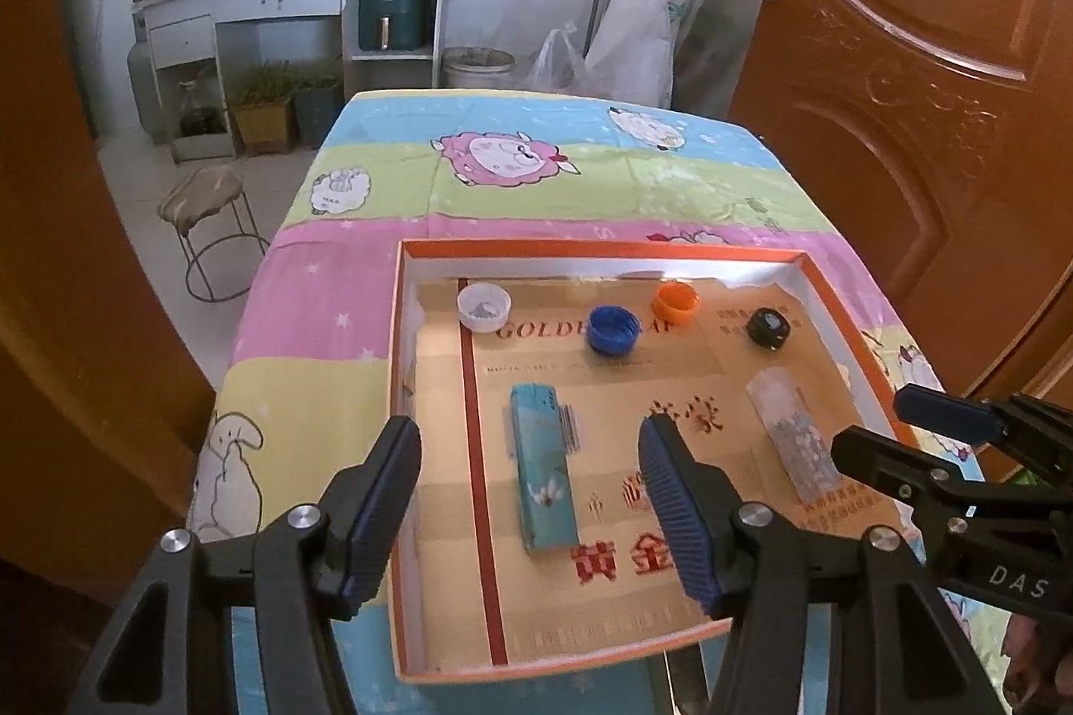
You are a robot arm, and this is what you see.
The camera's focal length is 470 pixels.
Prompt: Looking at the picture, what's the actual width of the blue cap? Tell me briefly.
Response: It's about 1.2 in across.

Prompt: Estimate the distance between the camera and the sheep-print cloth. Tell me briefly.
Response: 15.2 in.

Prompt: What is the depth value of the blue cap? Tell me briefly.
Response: I'd estimate 10.5 in.

